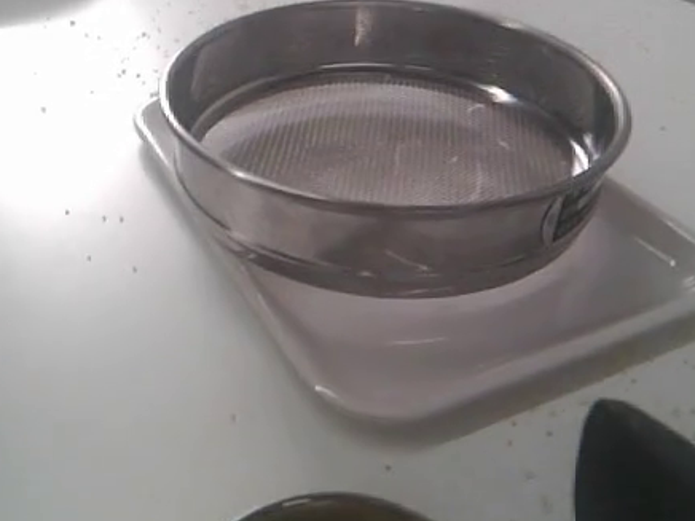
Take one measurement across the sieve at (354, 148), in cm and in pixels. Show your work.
Real size ≈ 18.3 cm
Edge pixels: (176, 148), (622, 148)
Size in the image = 622 − 176 = 446 px
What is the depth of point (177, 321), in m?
0.321
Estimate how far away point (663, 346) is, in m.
0.311
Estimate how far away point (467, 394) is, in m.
0.283
